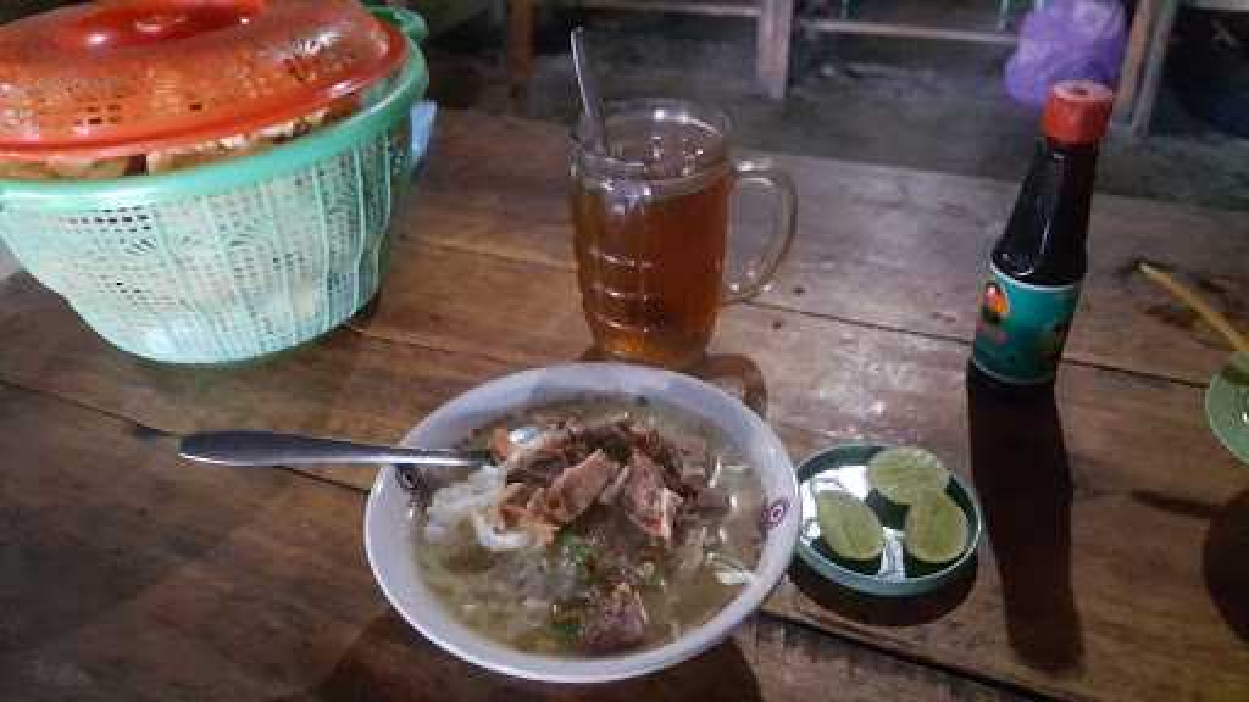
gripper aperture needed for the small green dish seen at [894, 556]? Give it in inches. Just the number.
2.9
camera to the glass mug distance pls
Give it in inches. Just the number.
23.2
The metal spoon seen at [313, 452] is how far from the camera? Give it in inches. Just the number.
20.6
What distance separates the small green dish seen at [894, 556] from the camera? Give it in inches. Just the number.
20.0
